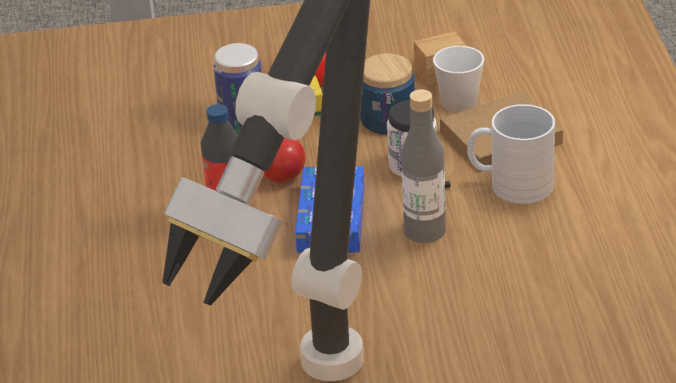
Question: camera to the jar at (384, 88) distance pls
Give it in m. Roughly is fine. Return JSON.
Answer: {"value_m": 2.9}

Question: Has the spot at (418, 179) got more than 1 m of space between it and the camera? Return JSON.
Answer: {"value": true}

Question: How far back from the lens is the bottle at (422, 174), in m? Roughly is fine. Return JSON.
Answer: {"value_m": 2.7}

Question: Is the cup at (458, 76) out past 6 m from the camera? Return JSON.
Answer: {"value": false}

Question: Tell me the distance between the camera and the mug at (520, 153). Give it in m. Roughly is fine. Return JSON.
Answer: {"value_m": 2.8}

